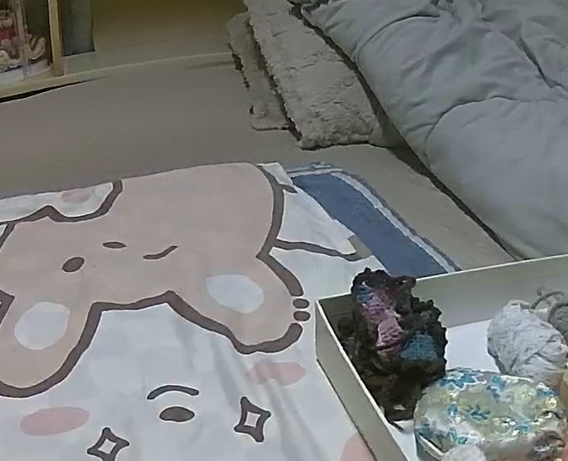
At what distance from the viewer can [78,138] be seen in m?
0.929

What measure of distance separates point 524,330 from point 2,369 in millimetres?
392

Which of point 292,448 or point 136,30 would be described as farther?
point 136,30

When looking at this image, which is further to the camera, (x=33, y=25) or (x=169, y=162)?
(x=33, y=25)

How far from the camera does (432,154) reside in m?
0.777

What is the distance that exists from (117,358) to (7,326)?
115 millimetres

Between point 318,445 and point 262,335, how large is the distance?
0.122 meters

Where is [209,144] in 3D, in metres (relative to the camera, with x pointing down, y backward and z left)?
(-0.130, -0.922, 0.111)

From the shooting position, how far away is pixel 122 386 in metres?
0.429

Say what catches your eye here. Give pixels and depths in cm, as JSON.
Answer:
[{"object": "pillow", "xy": [307, 95], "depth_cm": 93.3}]

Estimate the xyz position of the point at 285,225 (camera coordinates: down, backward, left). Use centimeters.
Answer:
(-0.5, -62.3, -0.1)

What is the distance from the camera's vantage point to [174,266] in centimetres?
57.3

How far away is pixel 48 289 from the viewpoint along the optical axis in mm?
542

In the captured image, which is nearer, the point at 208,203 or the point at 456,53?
the point at 208,203

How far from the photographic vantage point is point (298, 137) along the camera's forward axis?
935 mm

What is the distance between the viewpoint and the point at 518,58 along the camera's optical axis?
80.6cm

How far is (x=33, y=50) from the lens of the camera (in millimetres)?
1171

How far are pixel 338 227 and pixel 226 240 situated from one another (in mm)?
109
